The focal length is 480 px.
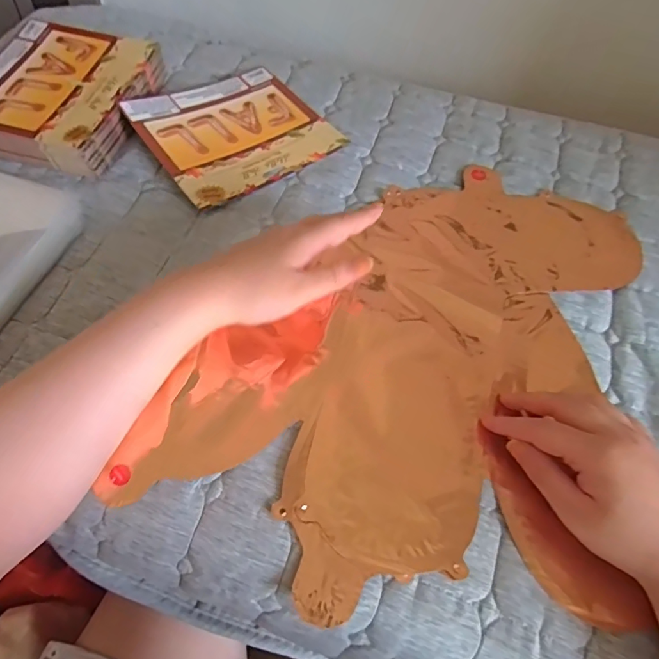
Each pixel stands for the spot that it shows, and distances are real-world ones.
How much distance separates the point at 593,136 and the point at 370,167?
261 millimetres

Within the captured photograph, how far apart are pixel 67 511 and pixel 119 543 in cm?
4.4

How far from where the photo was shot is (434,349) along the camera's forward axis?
41.6 centimetres

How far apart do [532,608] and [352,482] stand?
13.8 cm

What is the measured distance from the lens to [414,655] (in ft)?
0.992

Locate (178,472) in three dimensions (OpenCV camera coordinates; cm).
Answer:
(-11.2, 10.6, 33.3)

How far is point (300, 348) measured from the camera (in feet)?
1.317

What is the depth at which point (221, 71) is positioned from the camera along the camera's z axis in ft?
1.956

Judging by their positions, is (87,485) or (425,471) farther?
(425,471)

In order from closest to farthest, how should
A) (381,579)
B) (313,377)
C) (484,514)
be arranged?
1. (381,579)
2. (484,514)
3. (313,377)

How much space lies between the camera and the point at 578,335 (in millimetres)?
438

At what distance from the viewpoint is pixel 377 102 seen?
1.936 ft

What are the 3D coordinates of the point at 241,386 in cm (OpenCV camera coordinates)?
(-7.1, 4.6, 37.1)

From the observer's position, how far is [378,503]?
13.13 inches

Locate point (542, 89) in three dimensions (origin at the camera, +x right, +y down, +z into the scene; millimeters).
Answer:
(309, -349, 784)

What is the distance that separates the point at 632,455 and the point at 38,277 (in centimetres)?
47.2

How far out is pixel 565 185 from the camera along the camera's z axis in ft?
1.797

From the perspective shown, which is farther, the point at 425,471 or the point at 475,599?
the point at 425,471

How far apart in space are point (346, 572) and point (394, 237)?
0.998ft

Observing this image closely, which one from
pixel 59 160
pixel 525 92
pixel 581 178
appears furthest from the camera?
pixel 525 92

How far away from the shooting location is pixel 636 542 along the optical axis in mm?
298

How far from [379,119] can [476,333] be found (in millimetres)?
288

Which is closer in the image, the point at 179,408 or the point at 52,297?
the point at 179,408
